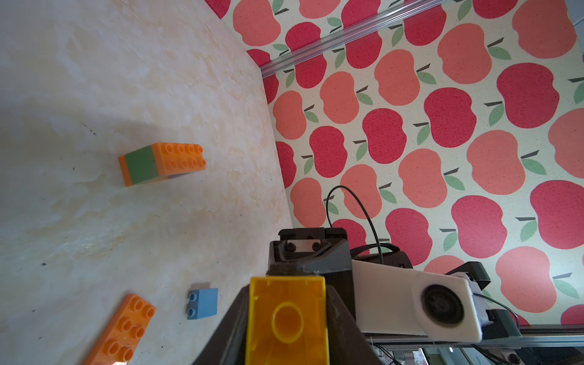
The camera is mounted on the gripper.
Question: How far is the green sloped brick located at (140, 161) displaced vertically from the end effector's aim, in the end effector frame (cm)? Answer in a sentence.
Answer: The gripper's vertical error to the green sloped brick located at (140, 161), expressed in its own frame, is 0.6 centimetres up.

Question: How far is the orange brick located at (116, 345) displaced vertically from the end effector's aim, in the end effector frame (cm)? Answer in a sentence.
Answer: The gripper's vertical error to the orange brick located at (116, 345), expressed in its own frame, is 11.3 centimetres down.

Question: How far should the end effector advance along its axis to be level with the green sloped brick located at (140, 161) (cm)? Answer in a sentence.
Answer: In the pointing direction, the distance still to close between the jaws and the green sloped brick located at (140, 161) is 13.8 centimetres.

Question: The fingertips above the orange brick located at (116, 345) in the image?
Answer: Yes.

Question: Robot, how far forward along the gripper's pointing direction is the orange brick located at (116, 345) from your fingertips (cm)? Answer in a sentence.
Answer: The forward offset of the orange brick located at (116, 345) from the gripper's fingertips along the gripper's pointing direction is 3.5 centimetres.

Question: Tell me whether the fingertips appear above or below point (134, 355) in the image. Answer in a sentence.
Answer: In the image, the fingertips are above point (134, 355).

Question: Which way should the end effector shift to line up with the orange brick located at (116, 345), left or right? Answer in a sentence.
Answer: Aligning the TCP with the orange brick located at (116, 345) requires a shift to the left.

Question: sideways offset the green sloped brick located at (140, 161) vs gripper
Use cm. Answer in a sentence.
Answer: In the left-right direction, the green sloped brick located at (140, 161) is displaced from the claw by 15.5 centimetres to the left.

